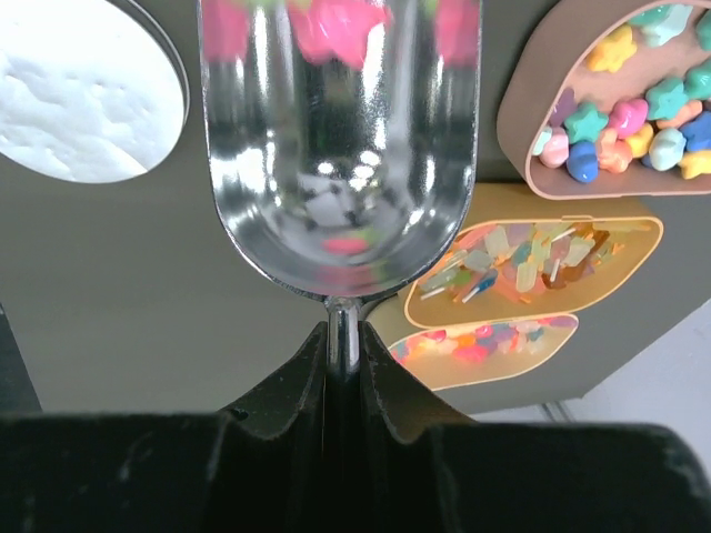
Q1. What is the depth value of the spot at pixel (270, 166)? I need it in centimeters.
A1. About 9.8 cm

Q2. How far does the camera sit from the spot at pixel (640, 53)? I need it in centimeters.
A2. About 23.0 cm

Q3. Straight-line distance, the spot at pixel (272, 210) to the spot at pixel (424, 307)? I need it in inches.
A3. About 9.3 in

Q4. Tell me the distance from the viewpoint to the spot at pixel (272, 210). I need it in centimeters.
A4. About 10.1 cm

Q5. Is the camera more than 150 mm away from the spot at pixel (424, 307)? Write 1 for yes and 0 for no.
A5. 1

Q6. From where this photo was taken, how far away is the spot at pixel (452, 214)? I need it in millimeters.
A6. About 100 mm

